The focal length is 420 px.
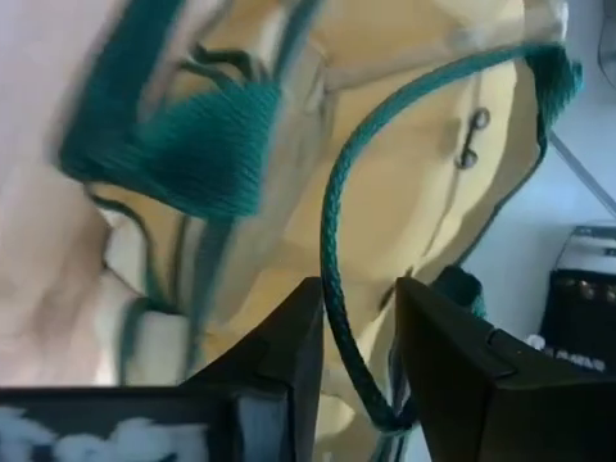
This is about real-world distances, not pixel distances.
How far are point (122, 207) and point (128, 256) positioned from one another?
0.023 metres

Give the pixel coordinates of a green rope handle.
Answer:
(330, 243)

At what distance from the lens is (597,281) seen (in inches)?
88.17

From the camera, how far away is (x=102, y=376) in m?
0.207

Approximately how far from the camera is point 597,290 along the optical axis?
87.39 inches

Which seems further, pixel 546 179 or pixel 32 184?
pixel 546 179

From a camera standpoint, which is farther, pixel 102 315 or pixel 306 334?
pixel 102 315

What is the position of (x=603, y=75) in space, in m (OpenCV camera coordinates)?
(1.917, -1.010, 2.586)

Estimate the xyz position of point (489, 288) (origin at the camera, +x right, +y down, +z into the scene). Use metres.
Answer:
(0.902, 0.283, 2.031)

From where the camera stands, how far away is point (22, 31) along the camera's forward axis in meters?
0.178

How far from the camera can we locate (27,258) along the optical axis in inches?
7.29

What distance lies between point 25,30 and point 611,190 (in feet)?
11.371

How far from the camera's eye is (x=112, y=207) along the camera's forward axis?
0.645 feet

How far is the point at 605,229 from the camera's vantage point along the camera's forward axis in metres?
2.556

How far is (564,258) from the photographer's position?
99.06 inches

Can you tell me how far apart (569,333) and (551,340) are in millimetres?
103

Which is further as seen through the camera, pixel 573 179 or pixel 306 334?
pixel 573 179

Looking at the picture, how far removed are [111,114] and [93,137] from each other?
13 millimetres
